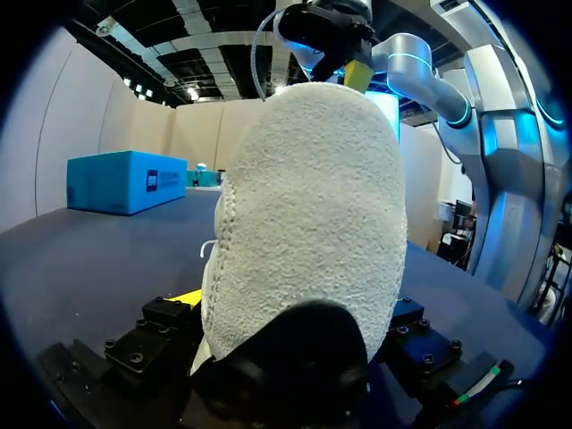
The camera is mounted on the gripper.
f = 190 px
Q: Is the spot at 330,255 nearer to the point the photo was taken from than the spot at 192,164? Reply YES or NO.
A: YES
Q: Range to the spot at 418,232 (feet)? Reply in plain English.
A: I'd estimate 7.4 feet.
Q: What is the true 3D distance from the spot at 192,164 to the spot at 419,256 (feet)? Reply in plain English.
A: I'd say 8.8 feet.
Q: How much farther off is the spot at 216,67 than the spot at 419,256 (feet)? Reply in plain English.
A: Around 10.1 feet deeper.
Q: Based on this photo, what's the distance between the spot at 216,67 and the spot at 330,255 (feet)? Reply in plain English.
A: Around 17.4 feet, point to point.
Q: Camera-to-spot at 432,214 range (feet)? Reply in plain English.
A: 7.3 feet or so.
